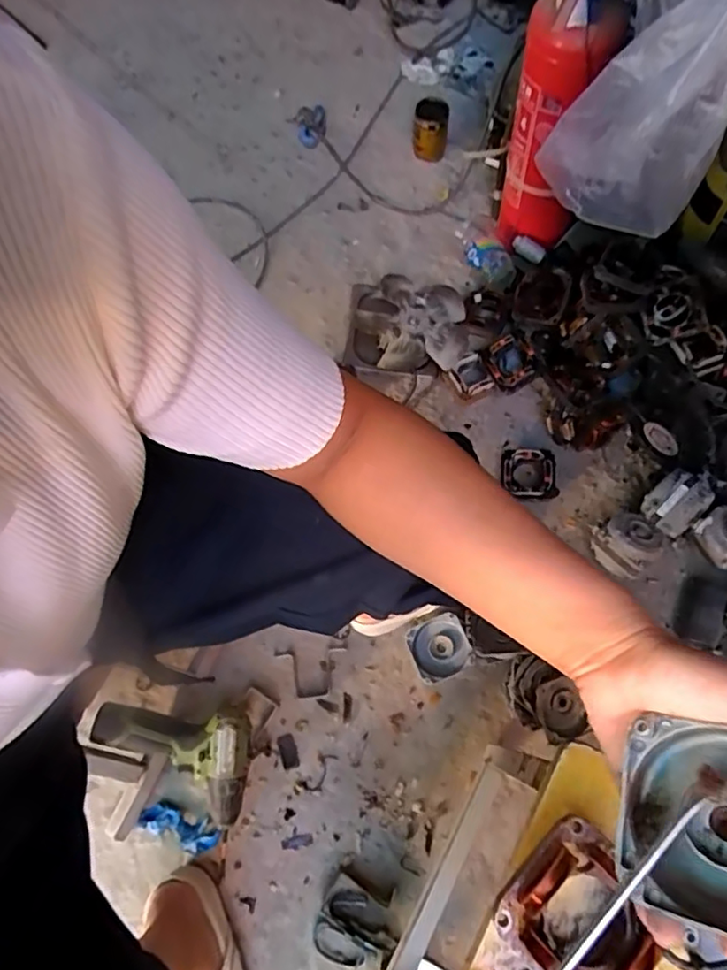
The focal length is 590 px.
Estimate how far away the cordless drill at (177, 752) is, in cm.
76.7
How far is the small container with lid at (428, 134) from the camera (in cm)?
113.7
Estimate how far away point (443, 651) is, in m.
0.83
